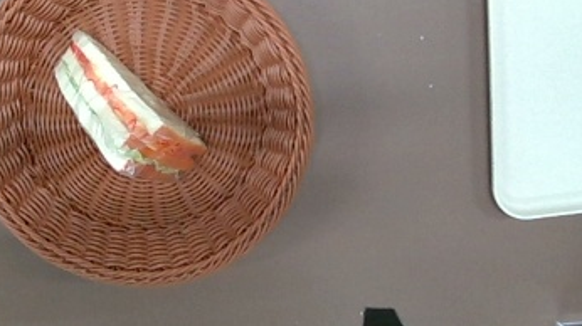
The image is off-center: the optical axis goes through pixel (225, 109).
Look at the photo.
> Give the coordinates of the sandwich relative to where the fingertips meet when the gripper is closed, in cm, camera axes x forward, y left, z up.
32.9, 6.4, 5.2
